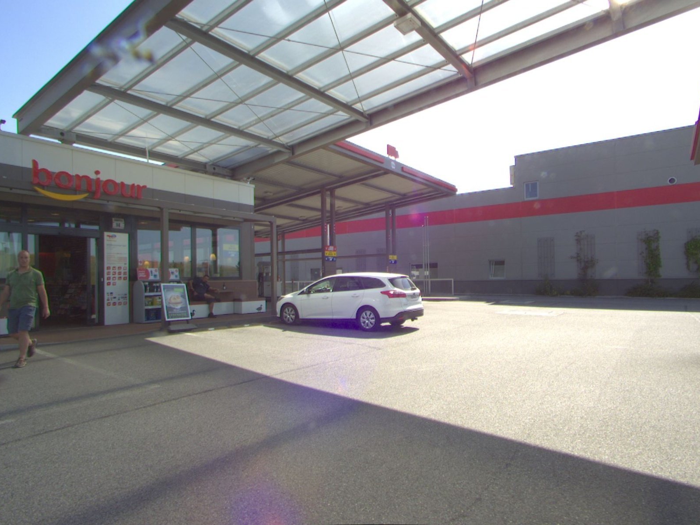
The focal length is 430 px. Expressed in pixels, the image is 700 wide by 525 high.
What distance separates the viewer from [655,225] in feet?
77.5

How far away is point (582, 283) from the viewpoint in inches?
1016

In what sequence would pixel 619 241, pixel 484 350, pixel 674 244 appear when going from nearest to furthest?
pixel 484 350 < pixel 674 244 < pixel 619 241

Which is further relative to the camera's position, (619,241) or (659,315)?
(619,241)

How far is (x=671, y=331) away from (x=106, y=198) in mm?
14499

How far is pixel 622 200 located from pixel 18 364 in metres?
28.2

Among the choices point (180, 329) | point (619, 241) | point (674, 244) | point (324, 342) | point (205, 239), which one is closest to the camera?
point (324, 342)

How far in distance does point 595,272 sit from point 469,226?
345 inches

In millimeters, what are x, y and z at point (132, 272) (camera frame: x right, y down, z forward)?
(-5943, 265, 12196)

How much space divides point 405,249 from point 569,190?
12488 mm

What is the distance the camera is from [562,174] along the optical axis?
2674cm

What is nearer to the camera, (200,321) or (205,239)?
(200,321)

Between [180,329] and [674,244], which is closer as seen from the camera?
[180,329]

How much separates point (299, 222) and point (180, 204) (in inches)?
821

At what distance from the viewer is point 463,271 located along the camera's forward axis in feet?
101

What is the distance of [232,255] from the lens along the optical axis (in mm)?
17411

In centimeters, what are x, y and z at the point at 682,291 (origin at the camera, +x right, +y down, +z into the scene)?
(1842, 155, 2266)

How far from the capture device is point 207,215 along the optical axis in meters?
14.0

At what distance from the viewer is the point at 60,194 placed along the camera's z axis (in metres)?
9.37

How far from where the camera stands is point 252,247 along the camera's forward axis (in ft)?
50.9

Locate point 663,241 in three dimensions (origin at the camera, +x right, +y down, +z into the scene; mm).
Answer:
(17798, -1150, 23360)

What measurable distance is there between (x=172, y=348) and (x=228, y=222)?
6955mm

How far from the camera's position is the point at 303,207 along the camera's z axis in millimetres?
27249
